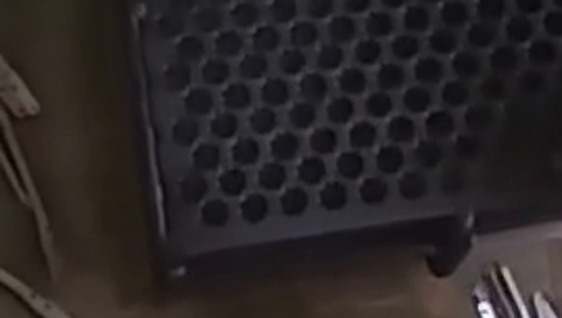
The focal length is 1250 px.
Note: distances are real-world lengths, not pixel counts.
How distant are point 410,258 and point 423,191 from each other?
0.060m

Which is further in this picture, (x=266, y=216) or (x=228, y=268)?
(x=228, y=268)

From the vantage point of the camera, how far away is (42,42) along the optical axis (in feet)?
1.491

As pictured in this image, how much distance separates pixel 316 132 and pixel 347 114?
0.037 feet

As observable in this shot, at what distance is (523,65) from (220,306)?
130 mm

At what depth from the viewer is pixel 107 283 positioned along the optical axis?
43.1cm

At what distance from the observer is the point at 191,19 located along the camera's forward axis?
0.385 meters

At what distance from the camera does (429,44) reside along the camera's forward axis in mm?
386

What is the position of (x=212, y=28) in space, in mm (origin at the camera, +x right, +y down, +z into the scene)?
(-21, -40, 385)

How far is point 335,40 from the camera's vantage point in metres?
0.386

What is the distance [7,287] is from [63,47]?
90 mm

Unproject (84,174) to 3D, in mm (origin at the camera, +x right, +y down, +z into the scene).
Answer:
(-70, 6, 443)

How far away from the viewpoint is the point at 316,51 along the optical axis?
384 mm

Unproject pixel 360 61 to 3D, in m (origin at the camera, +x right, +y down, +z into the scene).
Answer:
(0.024, -0.030, 0.384)

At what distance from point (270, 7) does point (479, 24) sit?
65mm

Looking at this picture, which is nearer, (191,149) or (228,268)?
(191,149)

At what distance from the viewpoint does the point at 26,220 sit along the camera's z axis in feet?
1.436

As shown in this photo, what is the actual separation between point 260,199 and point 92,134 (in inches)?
3.99

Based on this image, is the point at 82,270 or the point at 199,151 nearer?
the point at 199,151

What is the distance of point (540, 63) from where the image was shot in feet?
1.261

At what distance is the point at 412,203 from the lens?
0.370 m
